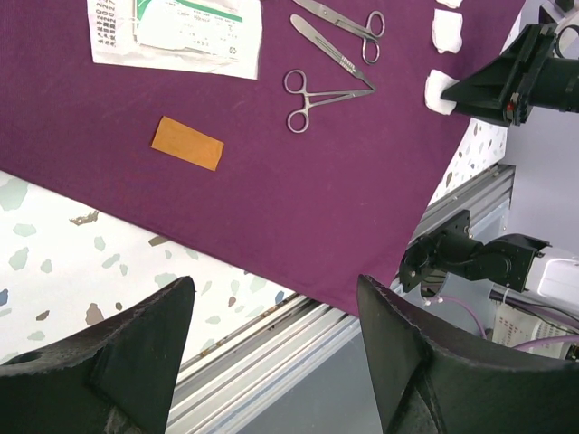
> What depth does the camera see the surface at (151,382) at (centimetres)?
Approx. 10.0 cm
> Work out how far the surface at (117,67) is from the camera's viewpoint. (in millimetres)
Approx. 232 mm
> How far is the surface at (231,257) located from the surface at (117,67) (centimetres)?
Approx. 17.7 cm
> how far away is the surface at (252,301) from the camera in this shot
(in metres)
Approx. 0.367 m
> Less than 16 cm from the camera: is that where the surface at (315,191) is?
No
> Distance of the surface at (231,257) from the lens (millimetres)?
Approx. 329 mm
